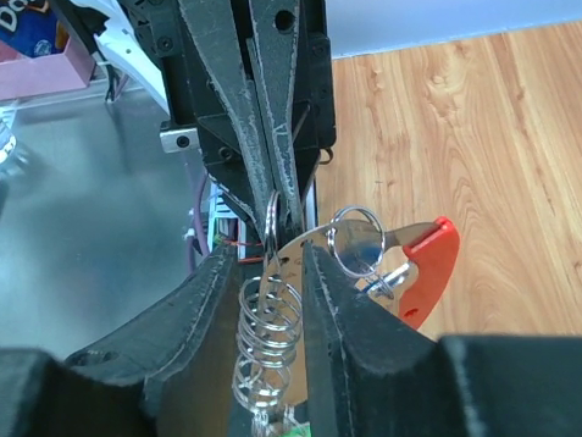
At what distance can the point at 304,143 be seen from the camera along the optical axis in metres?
0.222

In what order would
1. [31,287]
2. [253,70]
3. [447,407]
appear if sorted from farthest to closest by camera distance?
[31,287] → [253,70] → [447,407]

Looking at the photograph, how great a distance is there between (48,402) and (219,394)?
73 mm

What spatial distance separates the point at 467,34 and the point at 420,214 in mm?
333

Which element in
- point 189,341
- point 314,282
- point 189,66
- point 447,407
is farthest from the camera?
point 189,66

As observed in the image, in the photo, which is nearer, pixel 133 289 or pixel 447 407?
pixel 447 407

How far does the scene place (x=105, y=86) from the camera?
794mm

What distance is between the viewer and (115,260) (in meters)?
0.634

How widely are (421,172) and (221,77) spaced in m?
0.474

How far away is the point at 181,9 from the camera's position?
0.175m

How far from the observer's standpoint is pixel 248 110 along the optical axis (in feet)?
0.576

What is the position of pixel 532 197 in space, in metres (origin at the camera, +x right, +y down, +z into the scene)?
(0.261, -0.024, 0.576)

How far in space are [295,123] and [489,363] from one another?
178mm

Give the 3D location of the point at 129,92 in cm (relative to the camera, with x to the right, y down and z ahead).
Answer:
(-24.6, -19.3, 78.1)

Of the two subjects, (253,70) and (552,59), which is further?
(552,59)

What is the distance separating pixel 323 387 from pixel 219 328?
0.026m

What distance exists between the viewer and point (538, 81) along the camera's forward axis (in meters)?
0.649

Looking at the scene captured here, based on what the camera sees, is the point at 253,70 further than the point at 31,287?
No

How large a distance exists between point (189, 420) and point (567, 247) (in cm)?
55.4

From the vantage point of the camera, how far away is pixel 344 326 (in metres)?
0.088

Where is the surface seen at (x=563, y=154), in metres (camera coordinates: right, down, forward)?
(0.305, -0.072, 0.594)

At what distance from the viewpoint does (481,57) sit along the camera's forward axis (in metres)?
0.685

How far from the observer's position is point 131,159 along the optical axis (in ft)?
2.336
